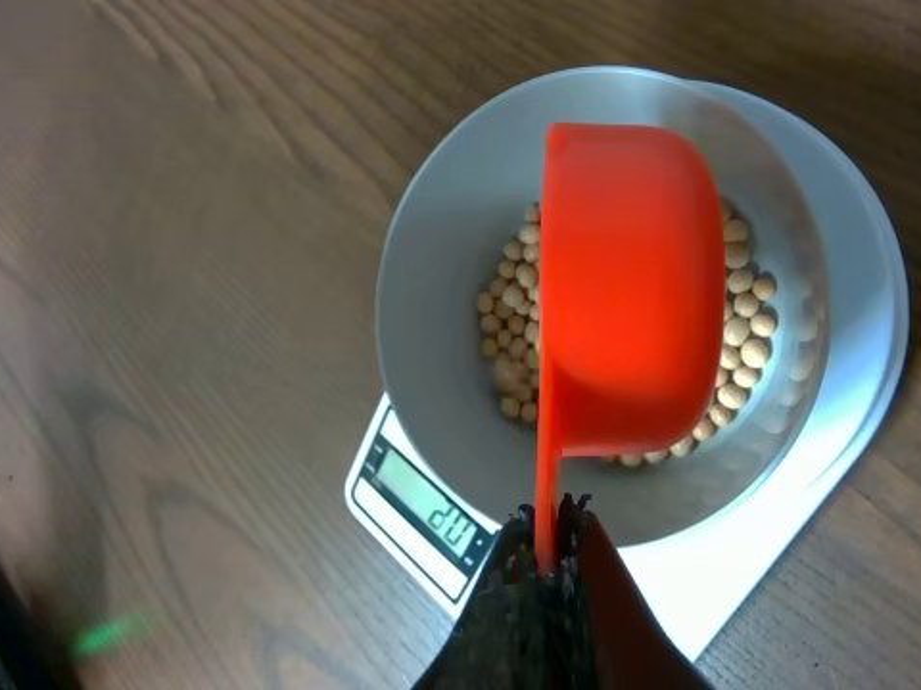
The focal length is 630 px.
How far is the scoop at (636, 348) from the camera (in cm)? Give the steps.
Real size ≈ 2.8 cm
Endpoints: (542, 347), (718, 350)
Size in pixels = √((718 − 542)² + (350 − 347)²) = 176 px
Distance from the camera = focal length × real size / size in pixels = 630 × 2.8 / 176 = 10.0 cm
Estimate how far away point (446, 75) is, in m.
0.271
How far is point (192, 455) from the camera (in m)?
0.347
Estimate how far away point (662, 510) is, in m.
0.155
